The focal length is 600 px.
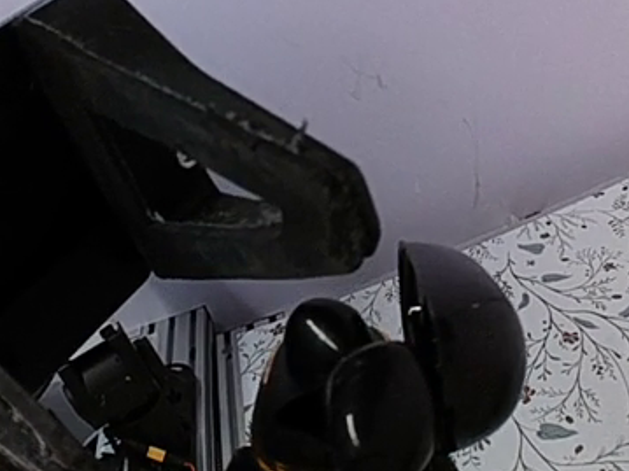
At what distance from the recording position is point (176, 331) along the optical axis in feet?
2.376

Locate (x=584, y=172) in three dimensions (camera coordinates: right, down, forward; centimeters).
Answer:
(36.3, -7.9, 74.6)

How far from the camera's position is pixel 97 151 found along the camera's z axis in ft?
0.372

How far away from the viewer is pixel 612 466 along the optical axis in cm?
39.0

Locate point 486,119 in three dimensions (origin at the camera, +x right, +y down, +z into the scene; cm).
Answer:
(20.7, -13.7, 68.9)

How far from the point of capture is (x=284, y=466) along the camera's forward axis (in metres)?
0.085

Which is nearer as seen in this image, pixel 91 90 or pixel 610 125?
pixel 91 90

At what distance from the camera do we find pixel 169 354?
69.1 centimetres

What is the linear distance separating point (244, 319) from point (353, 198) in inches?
27.61

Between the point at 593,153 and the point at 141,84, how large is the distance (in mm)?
765

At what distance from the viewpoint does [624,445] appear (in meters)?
0.399

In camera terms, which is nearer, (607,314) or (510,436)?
(510,436)

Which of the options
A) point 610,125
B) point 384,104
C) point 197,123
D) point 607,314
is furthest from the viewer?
point 610,125

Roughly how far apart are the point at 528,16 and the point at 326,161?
0.657 meters

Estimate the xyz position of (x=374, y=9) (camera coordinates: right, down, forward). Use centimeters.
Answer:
(6.4, -24.1, 60.6)

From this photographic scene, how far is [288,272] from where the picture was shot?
9.7cm

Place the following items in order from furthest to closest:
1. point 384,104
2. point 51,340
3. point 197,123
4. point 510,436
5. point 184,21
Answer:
1. point 384,104
2. point 184,21
3. point 510,436
4. point 51,340
5. point 197,123

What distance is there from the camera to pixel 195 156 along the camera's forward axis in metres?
0.089

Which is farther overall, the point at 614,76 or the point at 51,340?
the point at 614,76

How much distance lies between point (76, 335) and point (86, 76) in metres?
0.060

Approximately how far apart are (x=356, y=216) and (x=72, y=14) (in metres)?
0.067

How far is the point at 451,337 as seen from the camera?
0.092 m

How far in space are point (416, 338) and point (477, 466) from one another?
15.46 inches
